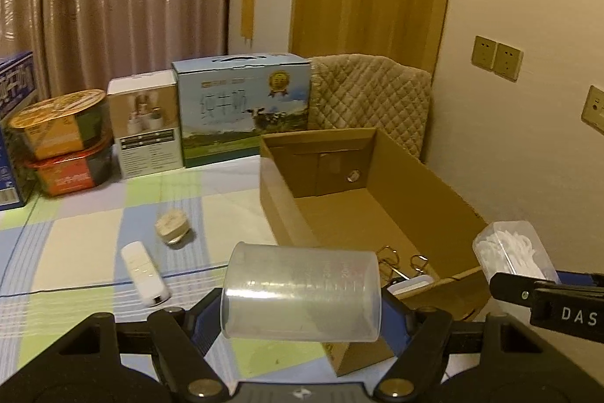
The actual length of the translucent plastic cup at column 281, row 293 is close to 6.7 cm.
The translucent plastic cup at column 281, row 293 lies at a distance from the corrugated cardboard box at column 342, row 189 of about 48.1 cm.
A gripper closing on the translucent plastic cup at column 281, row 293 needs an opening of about 4.2 cm.
